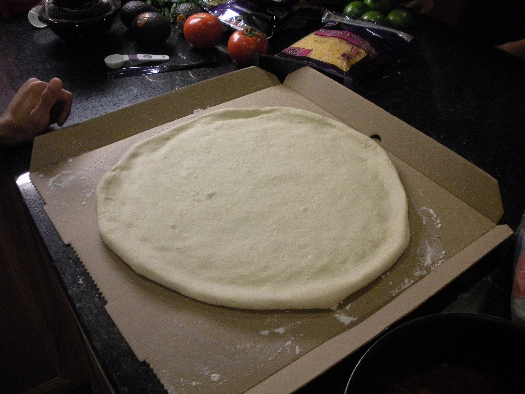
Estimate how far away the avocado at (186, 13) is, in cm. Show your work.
Endpoints: (175, 25), (199, 5)
True span ≈ 5.8 cm
Span in pixels = √((199 - 175)² + (25 - 5)²) = 31 px
Focal length ≈ 530 px
Distance from the camera = focal length · true span / span in pixels = 530 · 5.8 / 31 = 99.2 cm
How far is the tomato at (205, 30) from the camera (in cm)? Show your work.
Endpoints: (183, 30), (223, 30)
True span ≈ 7.1 cm
Span in pixels = 223 - 183 = 40 px
Distance from the camera = focal length · true span / span in pixels = 530 · 7.1 / 40 = 94.1 cm
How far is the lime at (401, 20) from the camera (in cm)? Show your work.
Endpoints: (386, 20), (413, 20)
True span ≈ 5.1 cm
Span in pixels = 413 - 386 = 27 px
Distance from the camera = focal length · true span / span in pixels = 530 · 5.1 / 27 = 100.1 cm
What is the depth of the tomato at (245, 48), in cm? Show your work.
Endpoints: (230, 57), (263, 34)
True span ≈ 6.8 cm
Span in pixels = √((263 - 230)² + (57 - 34)²) = 40 px
Distance from the camera = focal length · true span / span in pixels = 530 · 6.8 / 40 = 90.1 cm
